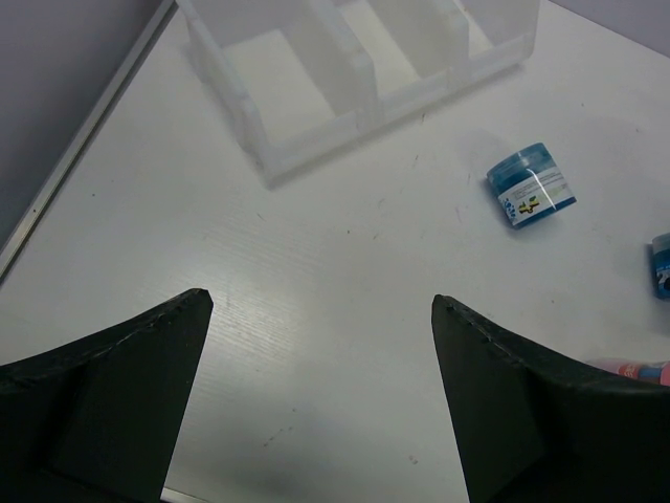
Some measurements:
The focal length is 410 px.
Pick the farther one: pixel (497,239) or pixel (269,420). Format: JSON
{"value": "pixel (497,239)"}
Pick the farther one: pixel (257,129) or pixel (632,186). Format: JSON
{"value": "pixel (632,186)"}
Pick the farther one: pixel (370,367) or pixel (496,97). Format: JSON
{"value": "pixel (496,97)"}
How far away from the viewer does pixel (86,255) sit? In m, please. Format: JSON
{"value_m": 0.363}
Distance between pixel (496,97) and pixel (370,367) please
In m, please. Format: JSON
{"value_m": 0.355}
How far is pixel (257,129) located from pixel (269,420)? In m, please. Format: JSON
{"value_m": 0.253}
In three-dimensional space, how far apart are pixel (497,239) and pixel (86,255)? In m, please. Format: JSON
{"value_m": 0.407}
